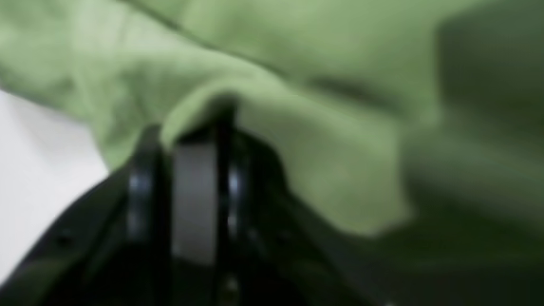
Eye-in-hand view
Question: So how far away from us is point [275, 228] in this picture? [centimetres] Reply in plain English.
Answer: In this image, the depth of point [275, 228] is roughly 9.2 centimetres.

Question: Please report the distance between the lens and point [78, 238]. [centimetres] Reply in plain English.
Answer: The z-distance from the camera to point [78, 238] is 8.2 centimetres.

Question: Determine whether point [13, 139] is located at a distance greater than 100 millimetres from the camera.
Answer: Yes

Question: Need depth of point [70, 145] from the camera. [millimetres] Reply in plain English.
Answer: In camera coordinates, point [70, 145] has a depth of 188 millimetres.

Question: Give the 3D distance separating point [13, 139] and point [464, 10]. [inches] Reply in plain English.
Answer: The estimated distance from point [464, 10] to point [13, 139] is 8.0 inches.

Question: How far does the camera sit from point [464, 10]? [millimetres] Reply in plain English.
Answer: The range from the camera to point [464, 10] is 97 millimetres.

